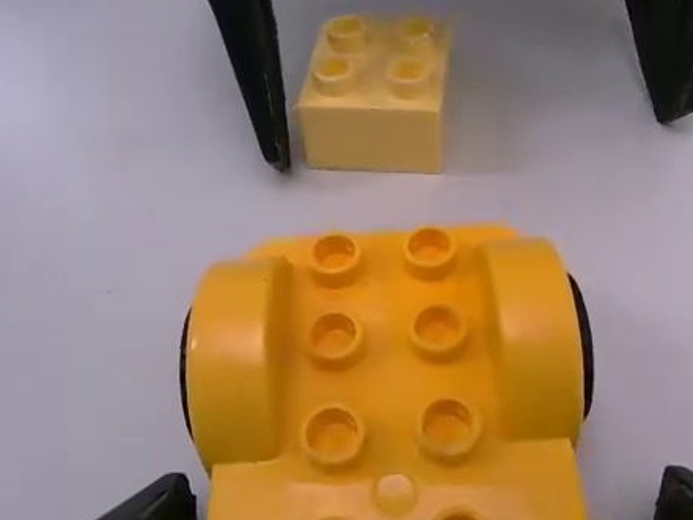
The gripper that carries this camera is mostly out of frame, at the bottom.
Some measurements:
(1) Along the hand's up/down axis, how far is the block at (374, 91) from the gripper's pointing line? Answer in centimeters. Positive means up.
Solution: 5.1
(2) Is the tool tip left of the block at (374, 91)?
Solution: nope
(3) Distance the end effector must still advance to draw even with the block at (374, 91)? Answer in centimeters.
Solution: 7.3
